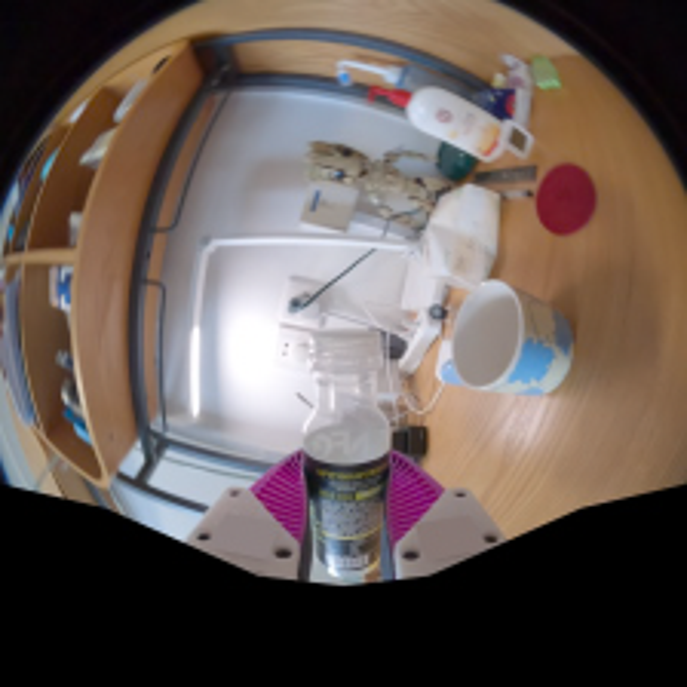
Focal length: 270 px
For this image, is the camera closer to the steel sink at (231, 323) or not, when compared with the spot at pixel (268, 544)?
no
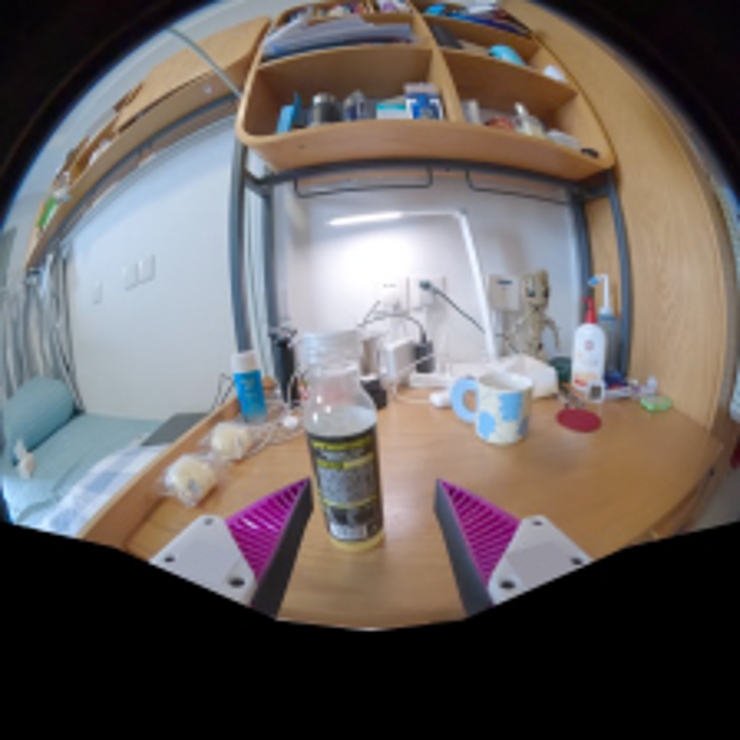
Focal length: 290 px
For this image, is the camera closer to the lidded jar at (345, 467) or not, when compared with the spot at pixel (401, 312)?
yes
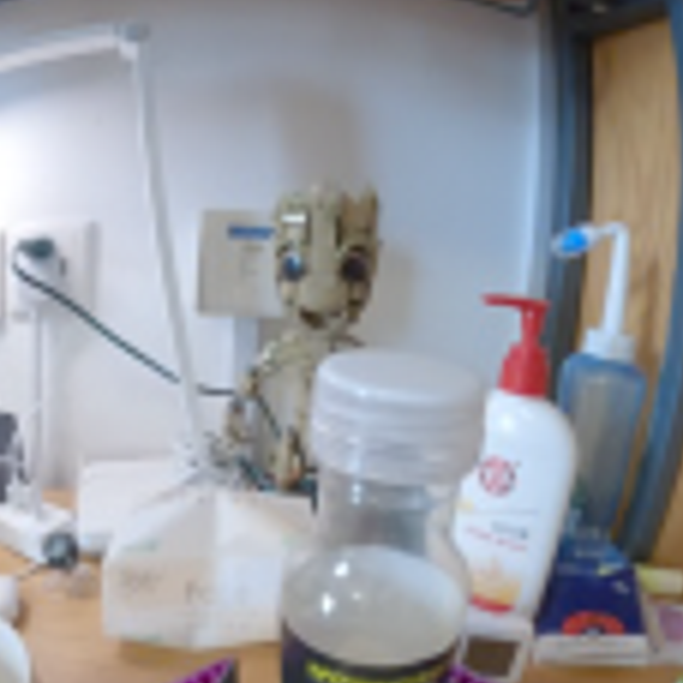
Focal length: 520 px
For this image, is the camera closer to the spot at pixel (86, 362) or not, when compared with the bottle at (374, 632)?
no
